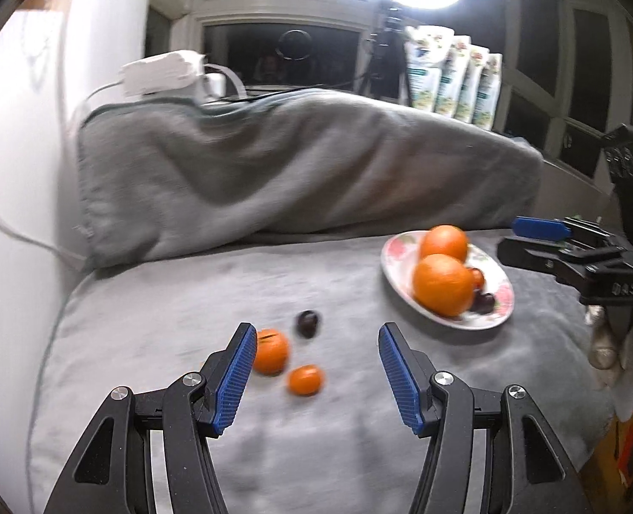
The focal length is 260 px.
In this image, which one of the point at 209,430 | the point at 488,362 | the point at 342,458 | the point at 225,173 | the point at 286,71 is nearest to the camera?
the point at 209,430

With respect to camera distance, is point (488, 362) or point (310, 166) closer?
point (488, 362)

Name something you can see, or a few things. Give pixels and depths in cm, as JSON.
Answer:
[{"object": "smaller orange fruit", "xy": [305, 380], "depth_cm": 18.5}, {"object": "dark cherry", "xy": [307, 324], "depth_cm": 23.2}, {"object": "grey cushion", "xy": [161, 301], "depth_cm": 24.8}]

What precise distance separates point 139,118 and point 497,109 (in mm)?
1640

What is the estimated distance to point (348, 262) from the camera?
0.331m

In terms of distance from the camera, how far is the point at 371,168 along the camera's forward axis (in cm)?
32.2

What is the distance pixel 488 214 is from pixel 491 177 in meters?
0.082

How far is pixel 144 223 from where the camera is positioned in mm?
275

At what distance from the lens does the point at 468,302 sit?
22.7cm

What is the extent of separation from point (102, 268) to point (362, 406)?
35.2 cm

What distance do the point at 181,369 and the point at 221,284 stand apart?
0.111 m

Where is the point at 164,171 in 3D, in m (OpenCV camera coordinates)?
(-0.184, -0.104, 0.268)

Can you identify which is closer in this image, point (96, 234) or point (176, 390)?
point (176, 390)

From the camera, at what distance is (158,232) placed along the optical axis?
0.944ft

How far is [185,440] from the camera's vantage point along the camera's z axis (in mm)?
49

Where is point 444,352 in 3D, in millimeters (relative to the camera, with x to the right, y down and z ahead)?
(127, 95, 226)

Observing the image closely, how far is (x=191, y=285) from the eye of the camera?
0.273 metres

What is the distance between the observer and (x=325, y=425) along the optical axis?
168mm
